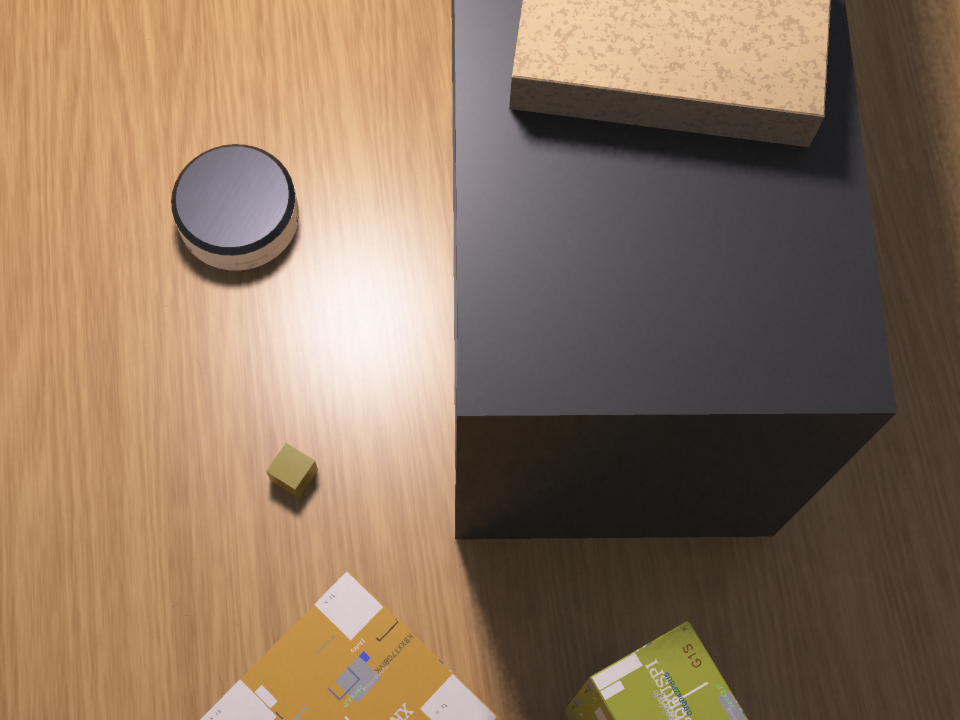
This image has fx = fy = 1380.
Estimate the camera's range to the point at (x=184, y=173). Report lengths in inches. Somewhere near 37.4 inches.
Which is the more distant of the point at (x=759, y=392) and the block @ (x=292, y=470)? The farther one is the block @ (x=292, y=470).
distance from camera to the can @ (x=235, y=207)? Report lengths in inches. It's roughly 37.1 inches from the lens.
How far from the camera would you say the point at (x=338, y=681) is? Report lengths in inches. The camera is 33.2 inches from the point at (x=338, y=681).
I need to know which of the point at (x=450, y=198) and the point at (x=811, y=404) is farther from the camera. I think the point at (x=450, y=198).
